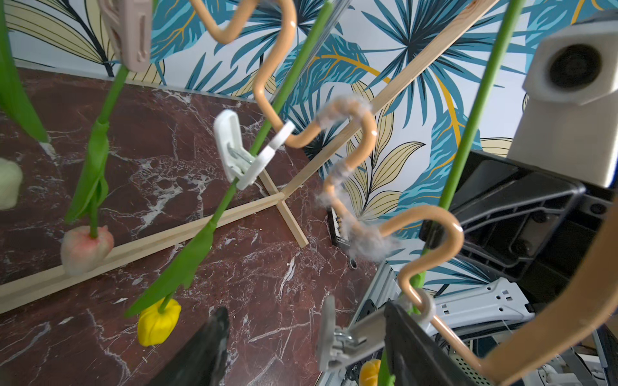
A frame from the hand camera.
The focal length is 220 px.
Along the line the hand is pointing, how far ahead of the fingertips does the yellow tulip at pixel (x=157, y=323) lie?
2.6in.
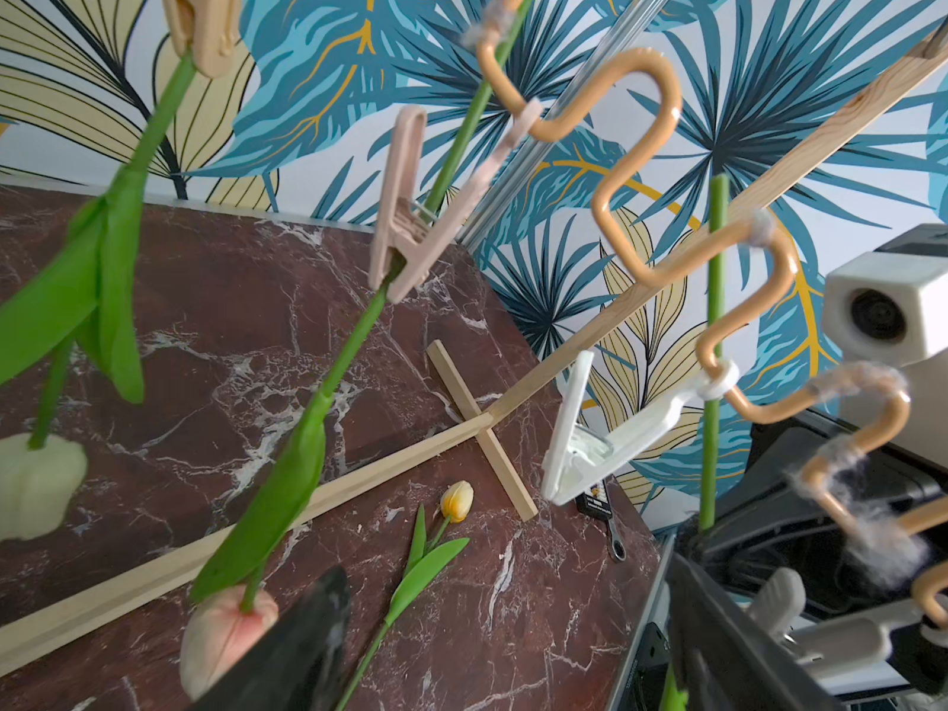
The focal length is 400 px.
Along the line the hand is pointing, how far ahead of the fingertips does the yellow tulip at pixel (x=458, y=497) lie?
10.8in.
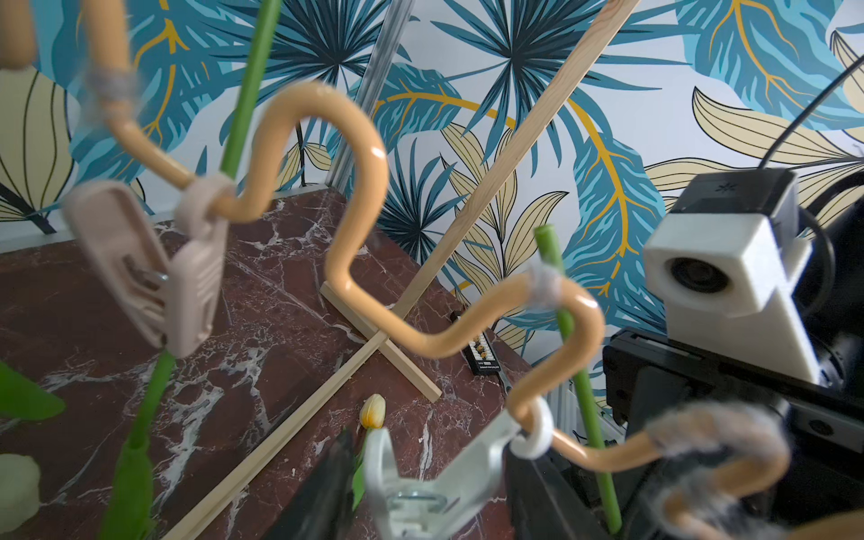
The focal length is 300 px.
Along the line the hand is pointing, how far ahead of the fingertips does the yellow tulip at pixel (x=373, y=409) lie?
9.0in.
